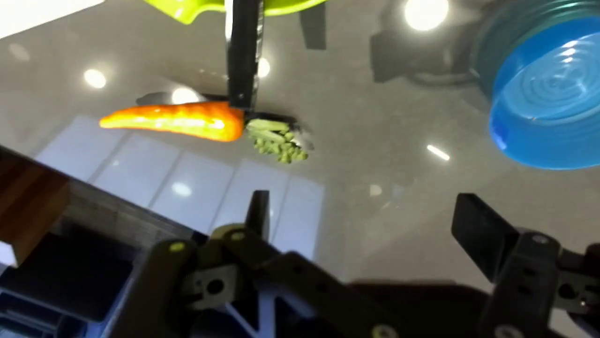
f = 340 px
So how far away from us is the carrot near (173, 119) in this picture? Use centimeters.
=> about 33.1 cm
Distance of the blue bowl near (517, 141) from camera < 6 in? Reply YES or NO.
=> NO
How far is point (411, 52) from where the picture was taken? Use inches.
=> about 11.4 in
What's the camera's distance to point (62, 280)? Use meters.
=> about 2.436 m
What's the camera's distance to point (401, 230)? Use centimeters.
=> about 47.4 cm
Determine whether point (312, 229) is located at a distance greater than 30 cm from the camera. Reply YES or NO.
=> YES
